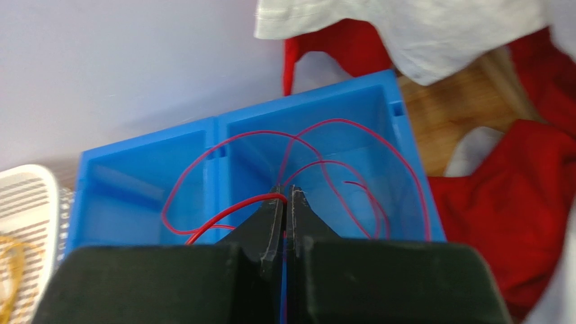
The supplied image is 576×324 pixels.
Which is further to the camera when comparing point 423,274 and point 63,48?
point 63,48

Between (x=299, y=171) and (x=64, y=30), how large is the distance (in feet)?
0.806

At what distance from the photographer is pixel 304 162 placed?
333mm

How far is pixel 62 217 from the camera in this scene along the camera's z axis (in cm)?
31.0

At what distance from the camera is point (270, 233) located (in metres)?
0.086

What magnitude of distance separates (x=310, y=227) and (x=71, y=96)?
29.6cm

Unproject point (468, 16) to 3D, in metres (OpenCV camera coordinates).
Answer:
(0.093, -0.073, 0.146)

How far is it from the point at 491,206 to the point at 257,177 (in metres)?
0.203

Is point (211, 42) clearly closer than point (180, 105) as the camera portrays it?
Yes

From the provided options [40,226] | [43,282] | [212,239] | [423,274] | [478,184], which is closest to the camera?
[423,274]

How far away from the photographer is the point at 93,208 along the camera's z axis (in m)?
0.278

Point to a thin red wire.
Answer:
(223, 212)

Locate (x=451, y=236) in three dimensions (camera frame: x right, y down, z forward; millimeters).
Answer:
(143, 64, 246)

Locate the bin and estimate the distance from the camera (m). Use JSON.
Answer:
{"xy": [149, 182], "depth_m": 0.338}

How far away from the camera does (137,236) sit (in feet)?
1.038

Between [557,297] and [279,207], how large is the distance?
0.199m

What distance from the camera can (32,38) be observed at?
22.0 centimetres

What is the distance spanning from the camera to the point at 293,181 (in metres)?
0.335

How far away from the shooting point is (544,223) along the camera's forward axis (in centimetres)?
20.2
